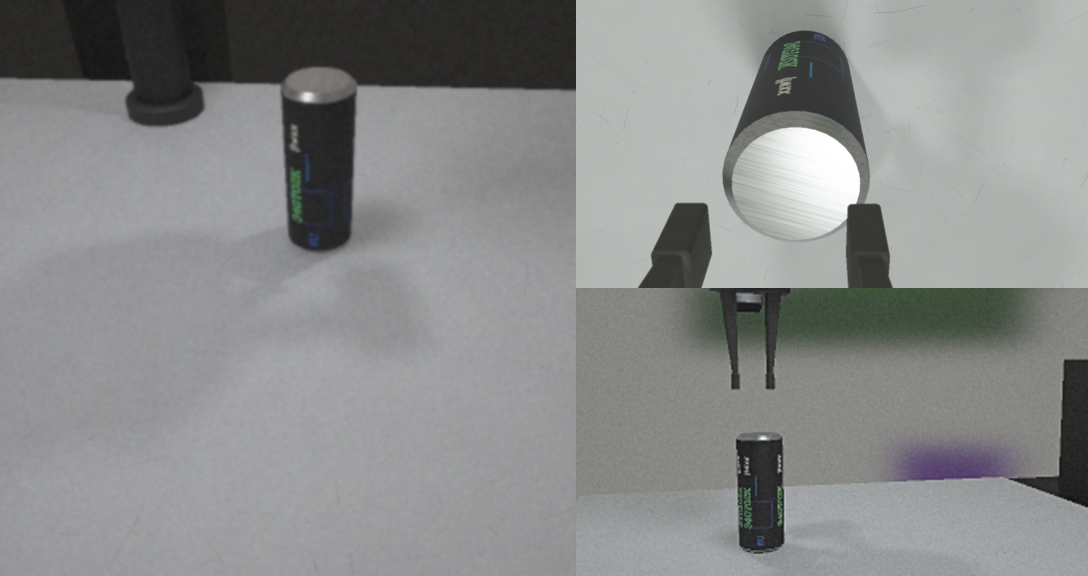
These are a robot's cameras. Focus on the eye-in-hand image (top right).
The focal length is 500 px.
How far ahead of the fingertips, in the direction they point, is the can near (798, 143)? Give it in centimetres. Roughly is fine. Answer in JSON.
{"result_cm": 5}
